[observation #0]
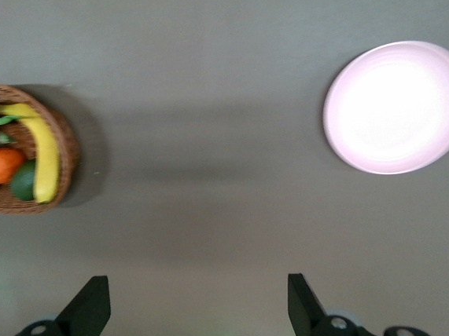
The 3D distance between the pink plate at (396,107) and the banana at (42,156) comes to 58 cm.
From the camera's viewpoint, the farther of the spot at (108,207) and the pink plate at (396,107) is the spot at (108,207).
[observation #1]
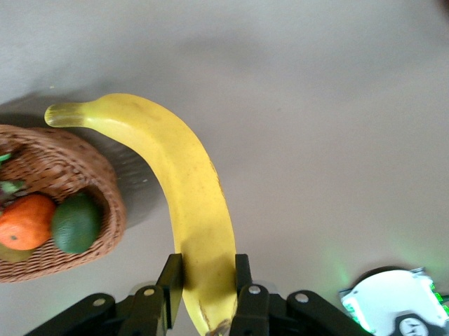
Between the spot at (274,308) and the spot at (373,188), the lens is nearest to the spot at (274,308).
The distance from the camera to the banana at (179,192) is 16 cm.
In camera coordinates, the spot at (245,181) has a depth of 43 cm.
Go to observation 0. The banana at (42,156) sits 52 cm from the camera.
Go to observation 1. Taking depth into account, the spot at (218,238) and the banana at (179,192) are 3 cm apart.
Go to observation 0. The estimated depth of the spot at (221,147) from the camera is 54 cm.
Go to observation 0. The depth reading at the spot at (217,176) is 56 cm.
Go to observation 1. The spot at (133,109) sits 18 cm from the camera.
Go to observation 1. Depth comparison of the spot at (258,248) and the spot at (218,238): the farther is the spot at (258,248).
